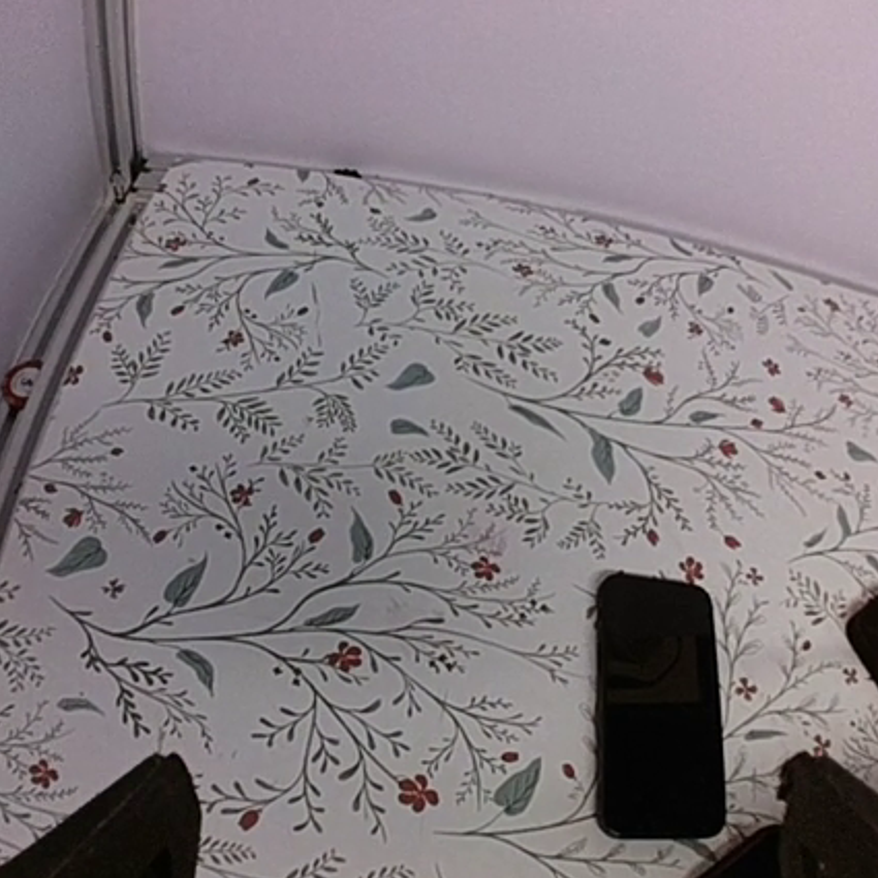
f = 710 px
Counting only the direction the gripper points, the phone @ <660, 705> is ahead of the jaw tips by 193 millimetres.
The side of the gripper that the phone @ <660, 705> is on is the right.
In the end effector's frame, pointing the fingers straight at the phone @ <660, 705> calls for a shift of 91 millimetres to the right and 183 millimetres down.
